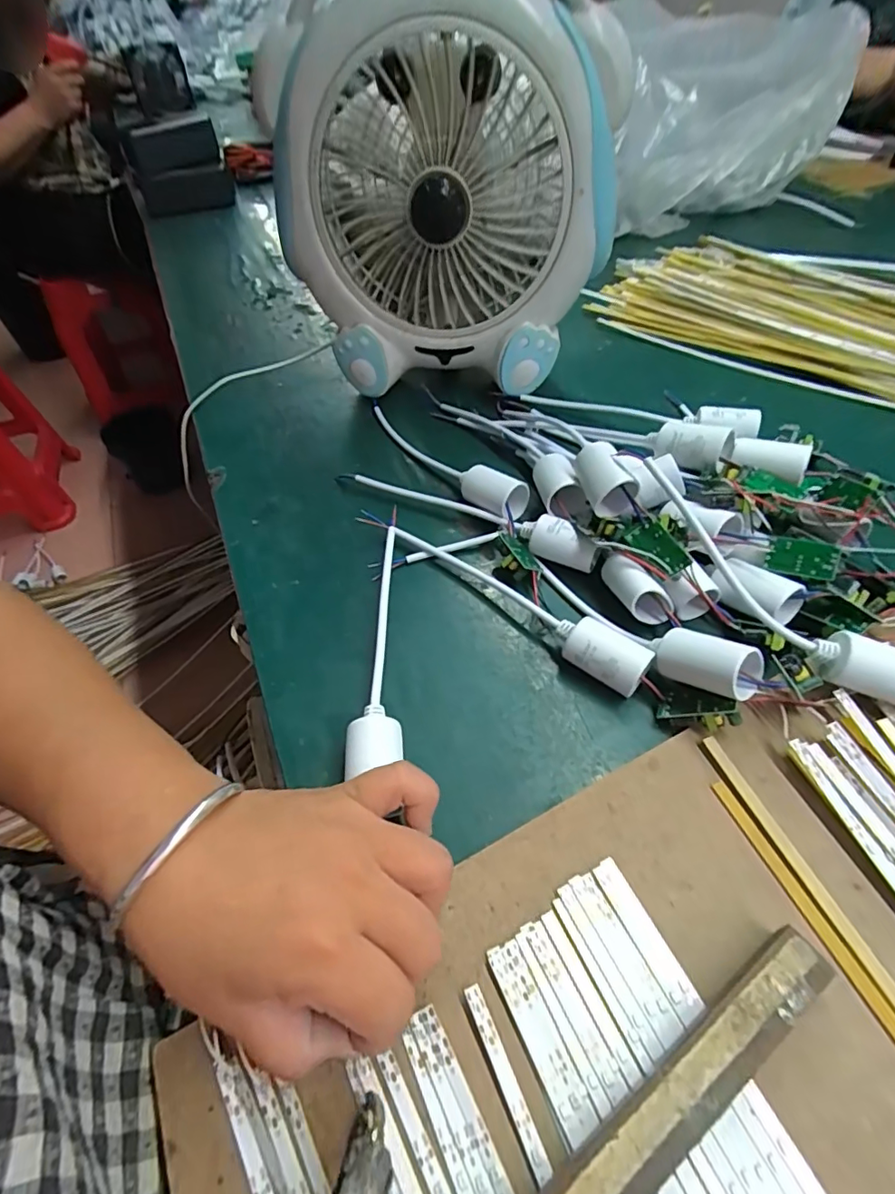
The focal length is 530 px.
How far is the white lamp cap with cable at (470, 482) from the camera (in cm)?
41.6
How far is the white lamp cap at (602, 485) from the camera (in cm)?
33.0
